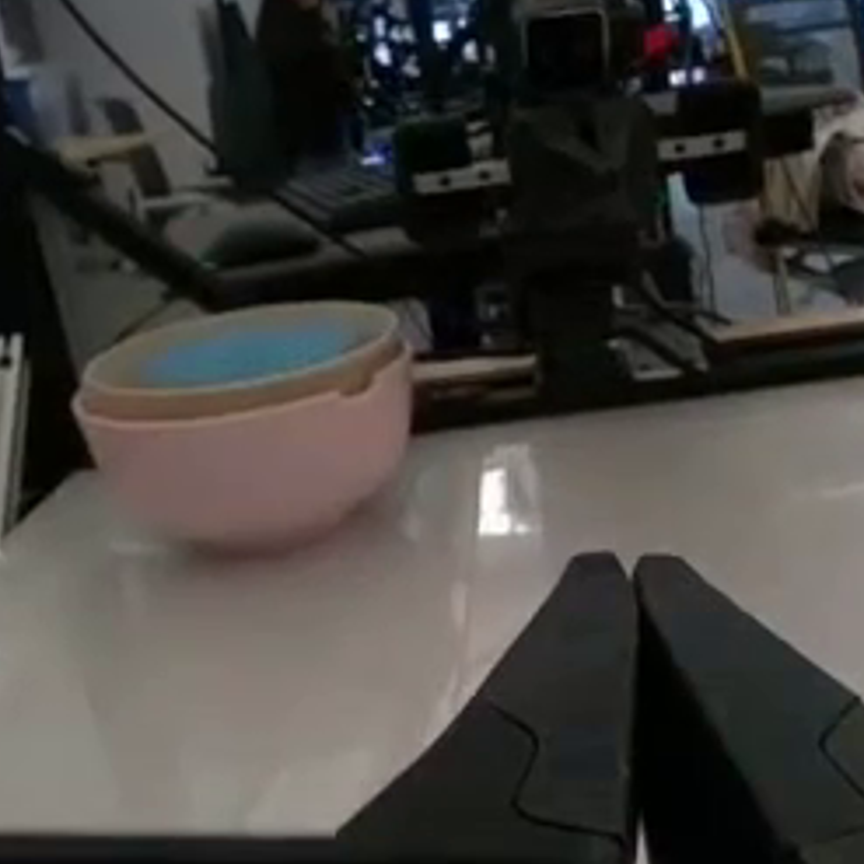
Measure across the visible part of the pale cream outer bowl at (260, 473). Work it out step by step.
True size: about 15.5 cm
Edges: (105, 485), (411, 429)
Apparent size = sqrt((411 - 105)^2 + (485 - 429)^2) = 311 px
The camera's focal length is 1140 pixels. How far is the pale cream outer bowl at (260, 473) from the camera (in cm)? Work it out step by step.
Depth = focal length * true size / apparent size = 1140 * 15.5 / 311 = 56.8 cm
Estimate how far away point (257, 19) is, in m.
4.658
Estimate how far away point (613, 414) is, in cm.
72.8
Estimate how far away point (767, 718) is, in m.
0.072
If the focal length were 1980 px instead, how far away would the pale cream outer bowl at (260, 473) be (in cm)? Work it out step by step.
Depth = focal length * true size / apparent size = 1980 * 15.5 / 311 = 98.7 cm
